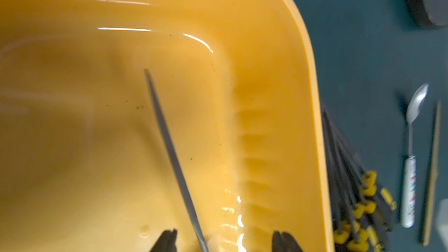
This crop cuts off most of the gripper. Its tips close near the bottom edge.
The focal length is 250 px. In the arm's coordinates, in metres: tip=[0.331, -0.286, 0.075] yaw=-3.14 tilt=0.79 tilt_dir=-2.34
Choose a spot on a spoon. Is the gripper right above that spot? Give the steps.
Spoon: at (414, 105)
Spot straight below the gripper: (167, 204)
Offset right in the picture ≈ 0.342 m
Offset up in the picture ≈ 0.068 m
Picture right, in the arm's axes = (cos(yaw), sin(yaw)) = (cos(-3.14), sin(-3.14)) = (-1.000, -0.002)
Picture up, in the arm's axes = (-sin(yaw), cos(yaw)) = (0.002, -1.000)
Move = offset right · picture right + offset up · picture up = 0.342 · (-1.000, -0.002) + 0.068 · (0.002, -1.000) = (-0.342, -0.069) m
Target = tip + move = (0.331, -0.286) + (-0.342, -0.069) = (-0.011, -0.355) m
Length of the move = √((-0.342)² + (-0.069)²) = 0.349 m
Lined up (within 0.02 m)? 0.349 ≥ 0.02, so no
